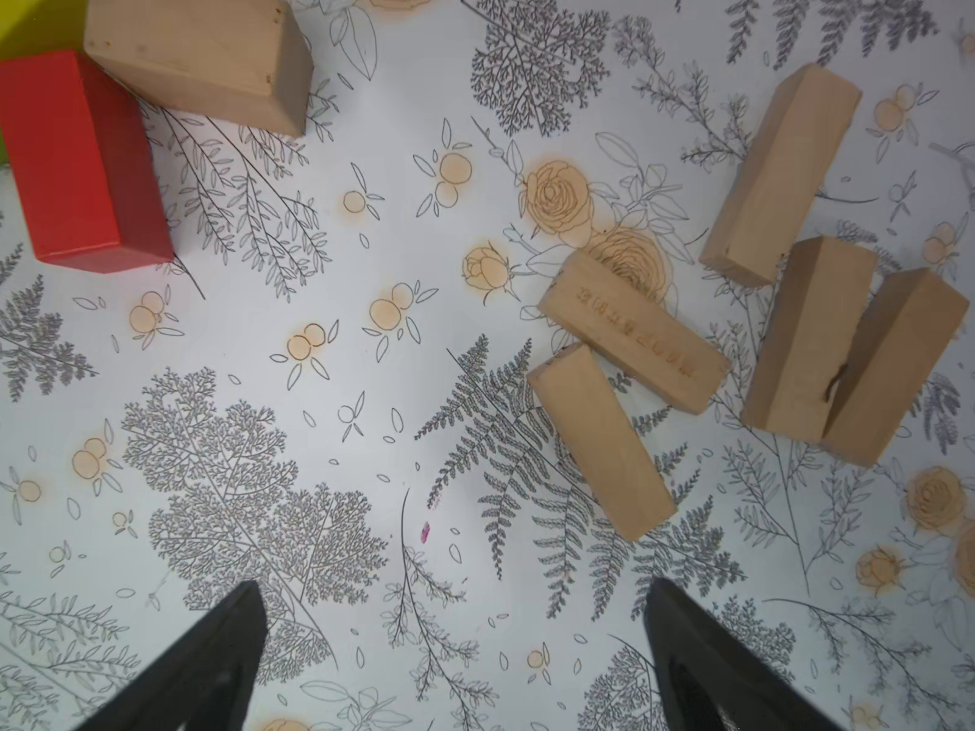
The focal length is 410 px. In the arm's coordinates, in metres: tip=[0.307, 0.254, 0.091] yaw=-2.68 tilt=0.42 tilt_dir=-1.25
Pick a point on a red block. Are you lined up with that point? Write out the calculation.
Red block: at (72, 120)
Spot straight below the gripper: (439, 485)
Gap right in the image ~ -0.124 m
Gap up in the image ~ 0.123 m
Image right, in the arm's axes = (cos(yaw), sin(yaw)) = (cos(-2.68), sin(-2.68)) = (-0.895, -0.445)
Image up, in the arm's axes = (-sin(yaw), cos(yaw)) = (0.445, -0.895)
Move = gap right * image right + gap up * image up = -0.124 * (-0.895, -0.445) + 0.123 * (0.445, -0.895) = (0.166, -0.055) m
New position = tip + move = (0.307, 0.254) + (0.166, -0.055) = (0.473, 0.199) m
Length of the move = sqrt(0.166**2 + (-0.055)**2) = 0.175 m
Lined up (within 0.02 m)? 0.175 >= 0.02, so no
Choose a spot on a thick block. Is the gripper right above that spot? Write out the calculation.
Thick block: at (815, 100)
Spot straight below the gripper: (439, 485)
Gap right in the image ~ 0.144 m
Gap up in the image ~ 0.146 m
Image right, in the arm's axes = (cos(yaw), sin(yaw)) = (cos(-2.68), sin(-2.68)) = (-0.895, -0.445)
Image up, in the arm's axes = (-sin(yaw), cos(yaw)) = (0.445, -0.895)
Move = gap right * image right + gap up * image up = 0.144 * (-0.895, -0.445) + 0.146 * (0.445, -0.895) = (-0.064, -0.195) m
New position = tip + move = (0.307, 0.254) + (-0.064, -0.195) = (0.243, 0.059) m
Length of the move = sqrt((-0.064)**2 + (-0.195)**2) = 0.205 m
Lined up (within 0.02 m)? 0.205 >= 0.02, so no
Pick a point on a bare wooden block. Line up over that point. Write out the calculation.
Bare wooden block: at (571, 387)
Spot straight below the gripper: (439, 485)
Gap right in the image ~ 0.051 m
Gap up in the image ~ 0.040 m
Image right, in the arm's axes = (cos(yaw), sin(yaw)) = (cos(-2.68), sin(-2.68)) = (-0.895, -0.445)
Image up, in the arm's axes = (-sin(yaw), cos(yaw)) = (0.445, -0.895)
Move = gap right * image right + gap up * image up = 0.051 * (-0.895, -0.445) + 0.040 * (0.445, -0.895) = (-0.028, -0.058) m
New position = tip + move = (0.307, 0.254) + (-0.028, -0.058) = (0.279, 0.196) m
Length of the move = sqrt((-0.028)**2 + (-0.058)**2) = 0.064 m
Lined up to begin with (within 0.02 m)? 0.064 >= 0.02, so no
